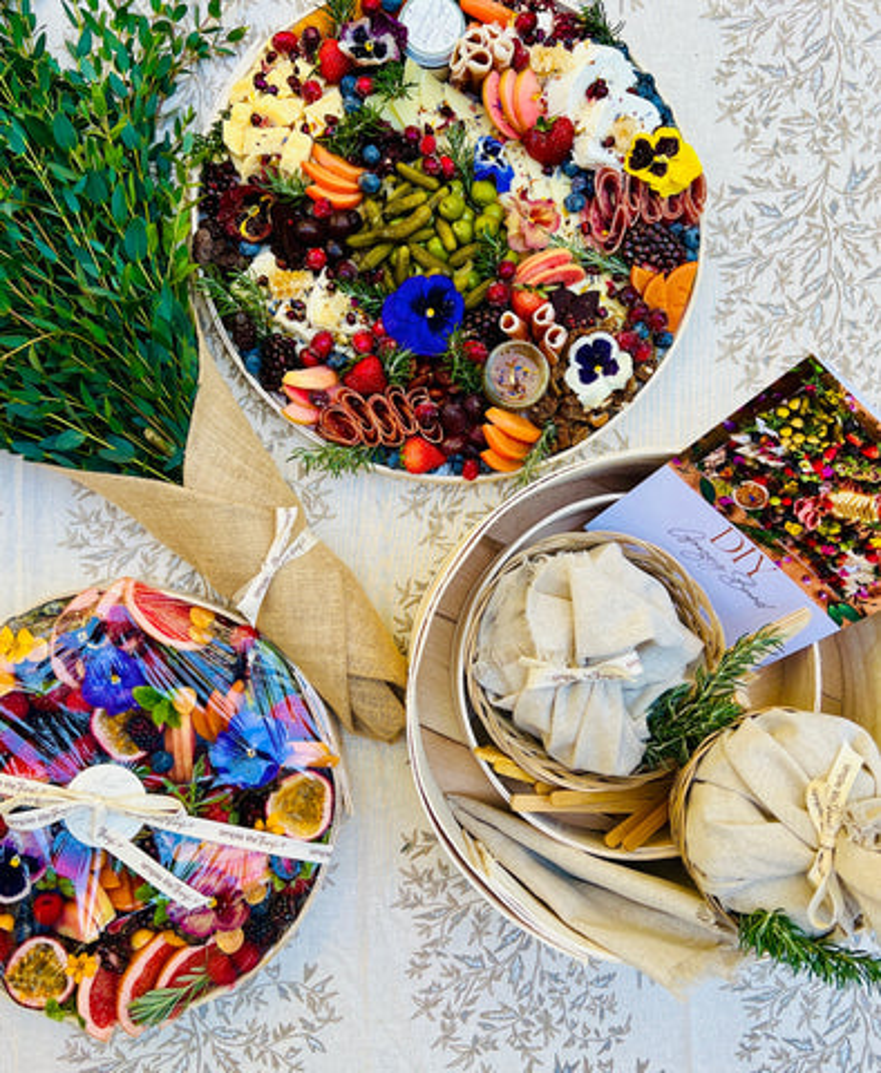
Determine the length of the rosemary sprig @ (705, 700).
around 13.3 cm
distance camera the grapefruit slice @ (141, 980)
I'd say 96.7 cm.
Do you know how wide the linen drawstring pouch @ (582, 656) is?
It's about 15.8 cm across.
